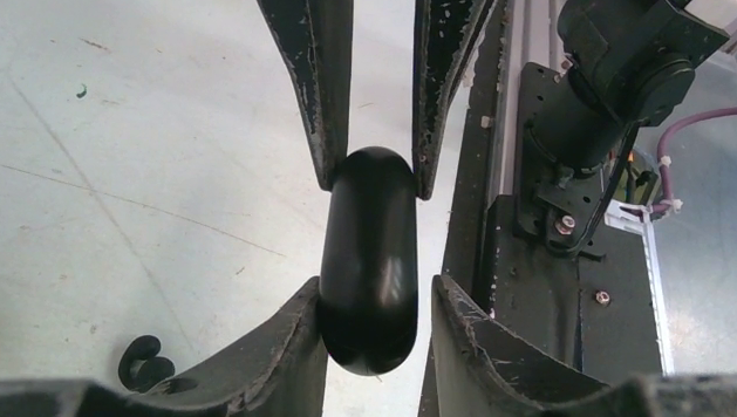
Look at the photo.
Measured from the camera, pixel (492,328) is 4.0 in away.
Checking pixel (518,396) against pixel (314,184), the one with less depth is pixel (518,396).
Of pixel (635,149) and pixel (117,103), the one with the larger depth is pixel (635,149).
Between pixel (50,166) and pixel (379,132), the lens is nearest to pixel (50,166).
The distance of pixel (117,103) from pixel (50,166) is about 2.4 in.
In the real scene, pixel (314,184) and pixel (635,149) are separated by 11.6 in, point to point.
